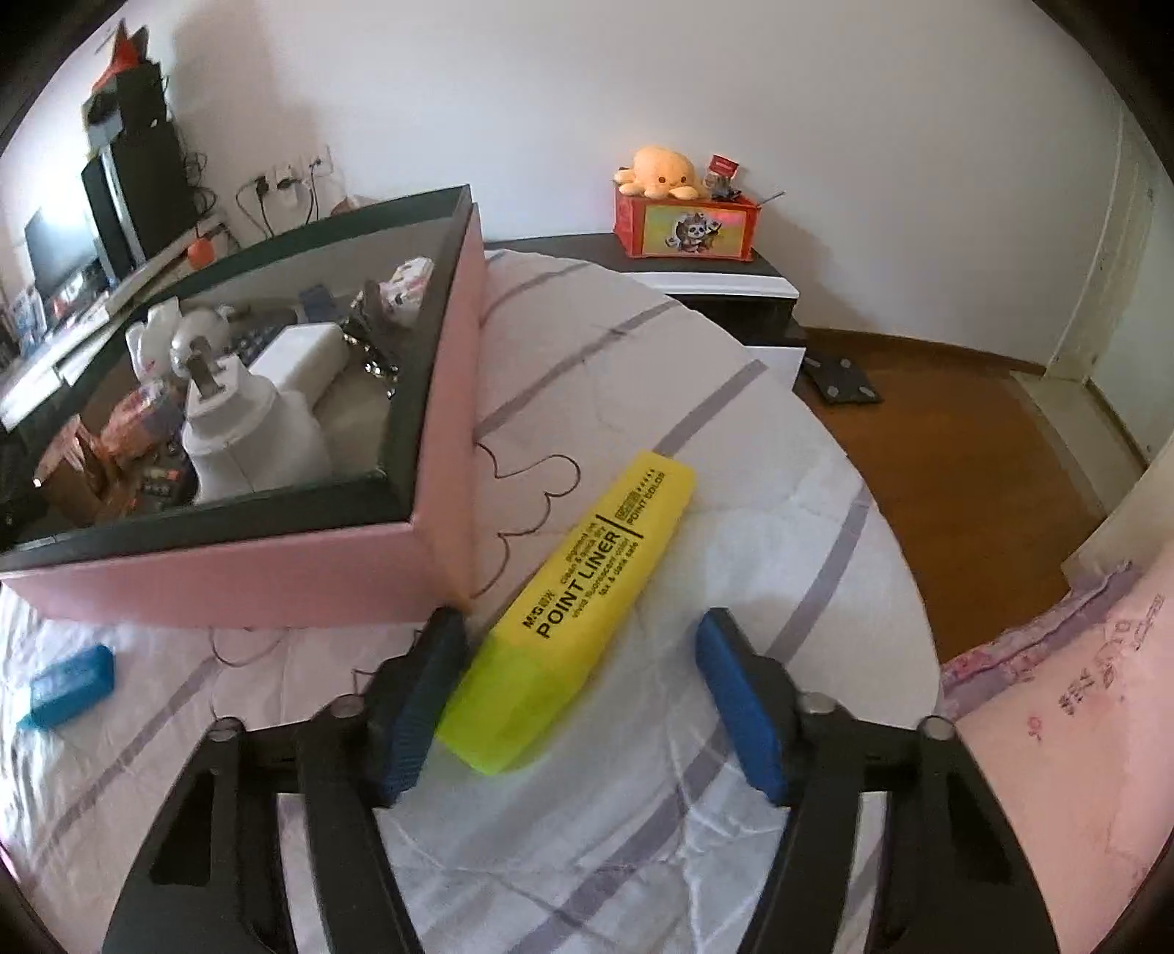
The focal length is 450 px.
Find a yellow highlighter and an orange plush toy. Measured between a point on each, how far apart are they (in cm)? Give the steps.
Yellow highlighter: pixel (540, 654), depth: about 10.0 cm
Orange plush toy: pixel (658, 173), depth: about 78.9 cm
Gap in the image plane: about 78.0 cm
Depth gap = 78.9 - 10.0 = 68.9 cm
Straight-line distance = sqrt(gap in the image plane^2 + depth gap^2) = sqrt(78.0^2 + 68.9^2) = 104.1 cm
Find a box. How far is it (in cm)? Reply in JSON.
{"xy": [650, 227], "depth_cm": 88.1}
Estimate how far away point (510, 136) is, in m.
0.820
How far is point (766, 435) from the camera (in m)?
0.156
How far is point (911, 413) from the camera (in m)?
1.220
